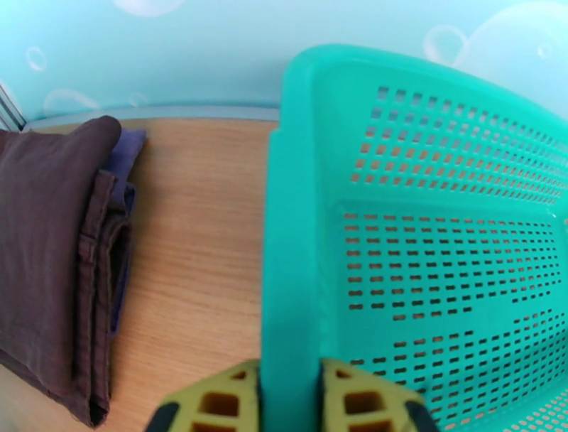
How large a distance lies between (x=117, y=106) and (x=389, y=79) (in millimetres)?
340

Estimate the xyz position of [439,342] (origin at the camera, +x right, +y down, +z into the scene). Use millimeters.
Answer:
(96, 78, 166)

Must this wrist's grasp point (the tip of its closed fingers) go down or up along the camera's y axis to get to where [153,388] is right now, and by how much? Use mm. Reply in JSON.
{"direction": "down", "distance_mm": 76}

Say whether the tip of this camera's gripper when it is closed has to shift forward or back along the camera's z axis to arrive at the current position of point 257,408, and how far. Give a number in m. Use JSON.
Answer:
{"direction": "back", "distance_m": 0.025}

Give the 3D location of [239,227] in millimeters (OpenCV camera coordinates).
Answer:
(-43, 3, 236)

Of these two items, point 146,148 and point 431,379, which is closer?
point 431,379

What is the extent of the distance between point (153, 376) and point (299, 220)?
0.603 ft

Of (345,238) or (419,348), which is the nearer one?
(419,348)

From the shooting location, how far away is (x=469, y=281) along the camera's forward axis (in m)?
0.187

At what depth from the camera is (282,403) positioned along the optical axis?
68 millimetres

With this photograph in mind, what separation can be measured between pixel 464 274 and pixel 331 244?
105 millimetres

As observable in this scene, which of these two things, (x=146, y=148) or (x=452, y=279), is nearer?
(x=452, y=279)

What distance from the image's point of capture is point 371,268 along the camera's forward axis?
0.192 meters

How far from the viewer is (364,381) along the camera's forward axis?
7.3 centimetres

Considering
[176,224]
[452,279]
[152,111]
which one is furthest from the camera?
[152,111]

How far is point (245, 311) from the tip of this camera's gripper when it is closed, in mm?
125

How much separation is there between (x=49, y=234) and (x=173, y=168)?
138mm

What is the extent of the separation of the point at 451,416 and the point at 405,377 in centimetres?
5.2

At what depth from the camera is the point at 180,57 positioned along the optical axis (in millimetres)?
252

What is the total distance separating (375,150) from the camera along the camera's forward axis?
7.08 inches

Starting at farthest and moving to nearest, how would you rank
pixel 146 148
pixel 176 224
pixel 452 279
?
pixel 146 148 > pixel 176 224 > pixel 452 279

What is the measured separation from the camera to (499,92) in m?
0.139

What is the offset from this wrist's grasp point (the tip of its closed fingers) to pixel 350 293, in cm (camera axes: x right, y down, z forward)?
(3.3, -0.5, 9.2)

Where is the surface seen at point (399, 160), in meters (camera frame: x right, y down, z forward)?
(0.070, -0.041, 0.186)

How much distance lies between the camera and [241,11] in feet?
0.672

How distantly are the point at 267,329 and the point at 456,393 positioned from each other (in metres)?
0.163

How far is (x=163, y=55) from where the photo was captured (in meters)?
0.248
